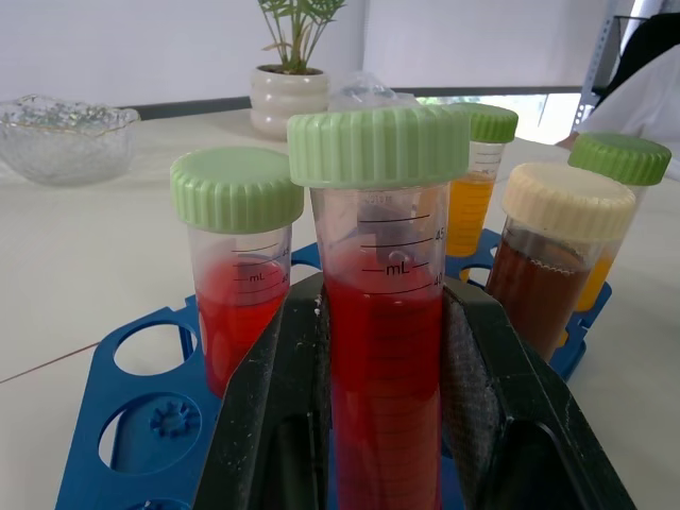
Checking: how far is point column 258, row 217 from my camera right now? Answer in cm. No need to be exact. Around 10 centimetres
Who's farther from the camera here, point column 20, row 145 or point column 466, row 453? Point column 20, row 145
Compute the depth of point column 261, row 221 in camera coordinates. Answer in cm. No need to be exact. Around 10 centimetres
